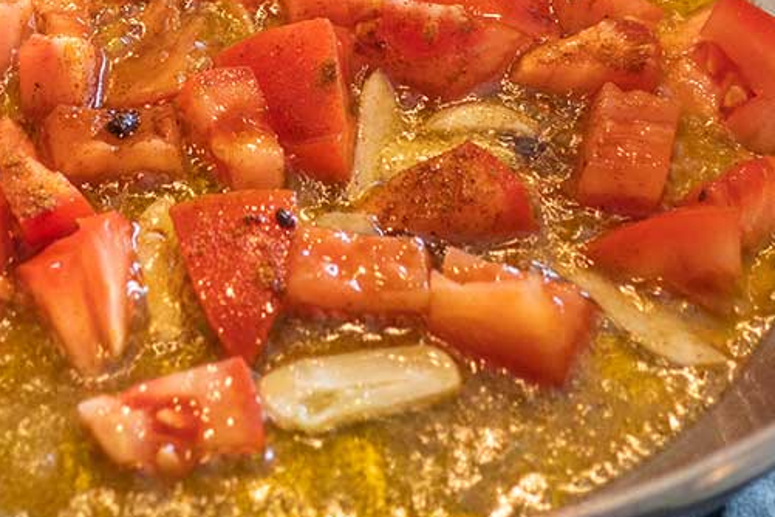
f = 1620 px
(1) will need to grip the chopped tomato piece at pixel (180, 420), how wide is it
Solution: Measured across, the chopped tomato piece at pixel (180, 420) comes to 19 mm.
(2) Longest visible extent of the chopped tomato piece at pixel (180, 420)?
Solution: Judging from the image, the chopped tomato piece at pixel (180, 420) is about 32 mm long.
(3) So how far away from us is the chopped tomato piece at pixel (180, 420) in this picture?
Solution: The estimated depth of the chopped tomato piece at pixel (180, 420) from the camera is 299 mm.
